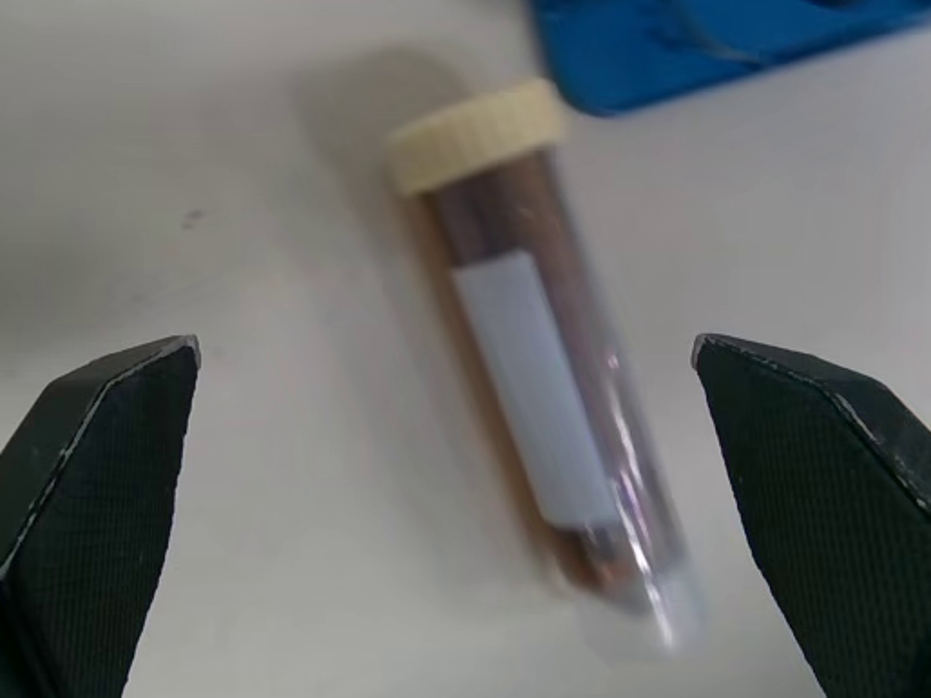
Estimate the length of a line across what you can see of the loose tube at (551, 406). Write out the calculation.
True size ≈ 10.3 cm
Edges: (467, 104), (606, 598)
Size in pixels = √((606 − 467)² + (598 − 104)²) = 513 px
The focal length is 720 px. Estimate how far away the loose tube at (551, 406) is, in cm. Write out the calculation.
Distance = focal length × true size ÷ size in pixels = 720 × 10.3 ÷ 513 = 14.5 cm
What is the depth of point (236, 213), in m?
0.15
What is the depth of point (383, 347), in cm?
15.6
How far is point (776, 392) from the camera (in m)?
0.08
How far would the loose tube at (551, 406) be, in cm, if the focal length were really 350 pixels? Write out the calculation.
Distance = focal length × true size ÷ size in pixels = 350 × 10.3 ÷ 513 = 7.0 cm
